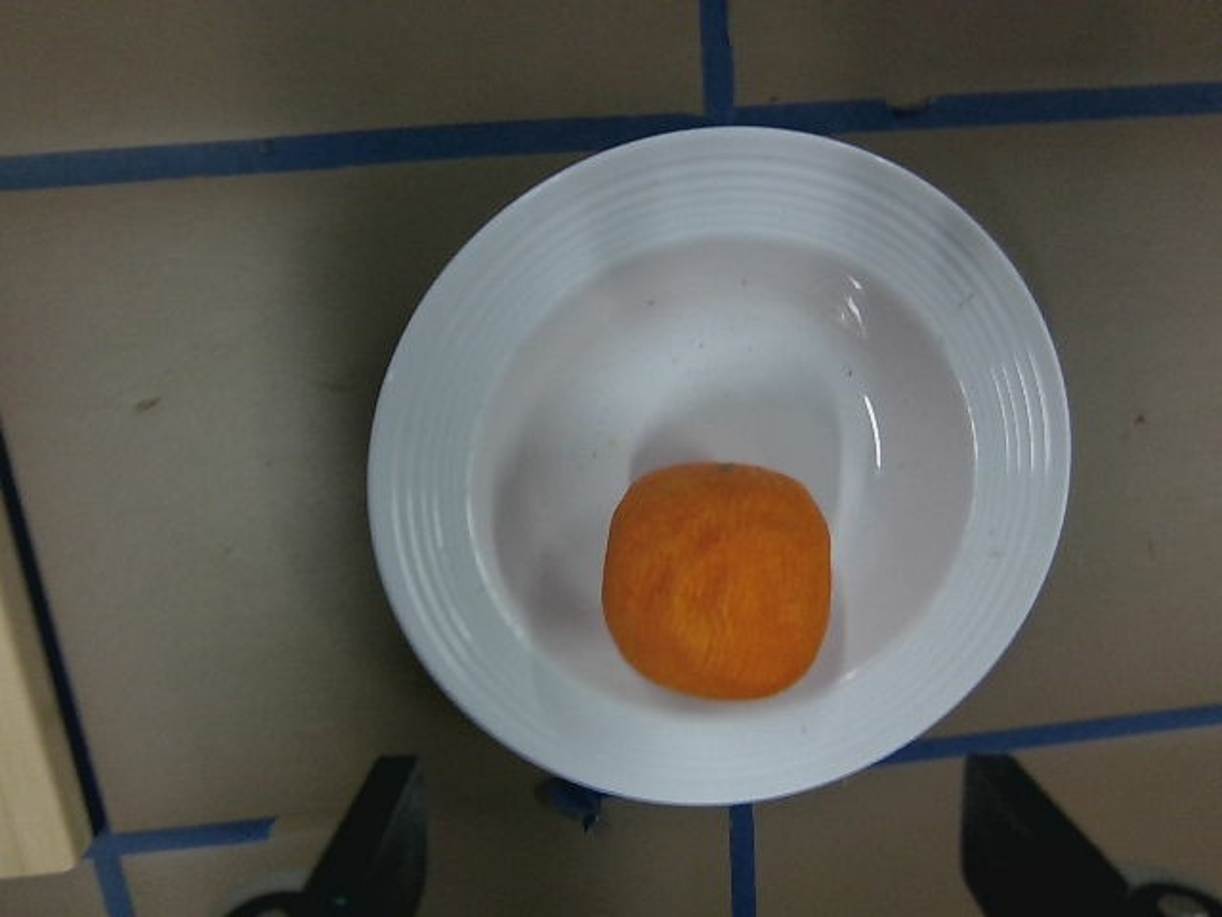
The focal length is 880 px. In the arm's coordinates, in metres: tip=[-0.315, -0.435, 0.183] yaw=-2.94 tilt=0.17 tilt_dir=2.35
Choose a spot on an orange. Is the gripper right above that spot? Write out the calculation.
Orange: pixel (718, 549)
Going straight down, the gripper lands at: (615, 538)
Error right in the image ≈ 0.029 m
Error up in the image ≈ 0.003 m
Image right, in the arm's axes = (cos(yaw), sin(yaw)) = (cos(-2.94), sin(-2.94)) = (-0.980, -0.200)
Image up, in the arm's axes = (-sin(yaw), cos(yaw)) = (0.200, -0.980)
Move = error right · image right + error up · image up = 0.029 · (-0.980, -0.200) + 0.003 · (0.200, -0.980) = (-0.028, -0.009) m
Target = tip + move = (-0.315, -0.435) + (-0.028, -0.009) = (-0.343, -0.444) m
Distance to move = √((-0.028)² + (-0.009)²) = 0.029 m
Lined up (within 0.02 m)? 0.029 ≥ 0.02, so no
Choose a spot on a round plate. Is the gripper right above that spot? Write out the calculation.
Round plate: pixel (718, 295)
Going straight down, the gripper lands at: (615, 538)
Error right in the image ≈ 0.039 m
Error up in the image ≈ 0.076 m
Image right, in the arm's axes = (cos(yaw), sin(yaw)) = (cos(-2.94), sin(-2.94)) = (-0.980, -0.200)
Image up, in the arm's axes = (-sin(yaw), cos(yaw)) = (0.200, -0.980)
Move = error right · image right + error up · image up = 0.039 · (-0.980, -0.200) + 0.076 · (0.200, -0.980) = (-0.023, -0.082) m
Target = tip + move = (-0.315, -0.435) + (-0.023, -0.082) = (-0.338, -0.517) m
Distance to move = √((-0.023)² + (-0.082)²) = 0.085 m
Lined up (within 0.02 m)? 0.085 ≥ 0.02, so no
